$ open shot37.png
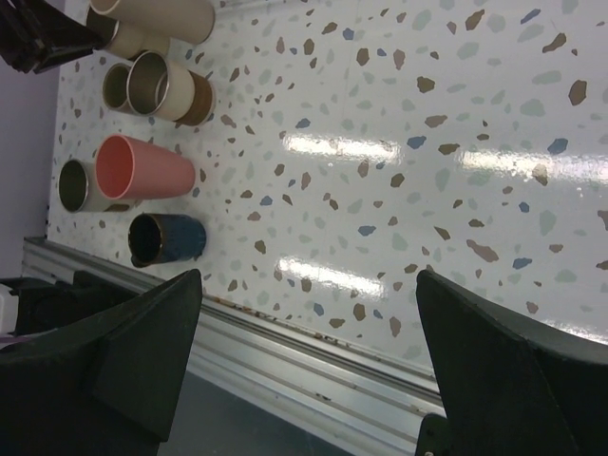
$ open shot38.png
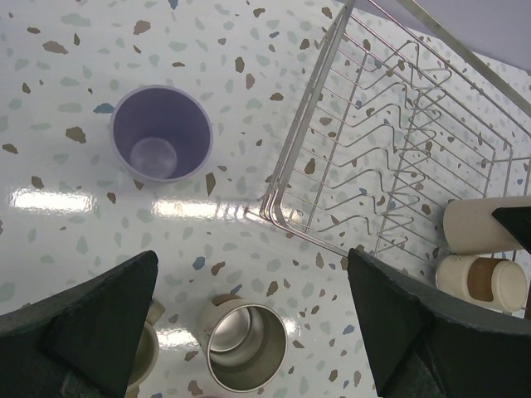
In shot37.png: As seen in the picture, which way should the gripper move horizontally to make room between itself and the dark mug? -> right
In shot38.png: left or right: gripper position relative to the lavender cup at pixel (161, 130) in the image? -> right
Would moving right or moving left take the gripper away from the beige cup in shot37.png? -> right
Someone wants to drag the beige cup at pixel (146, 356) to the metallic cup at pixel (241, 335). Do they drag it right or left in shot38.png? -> right
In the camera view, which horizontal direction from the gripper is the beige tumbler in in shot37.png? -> left
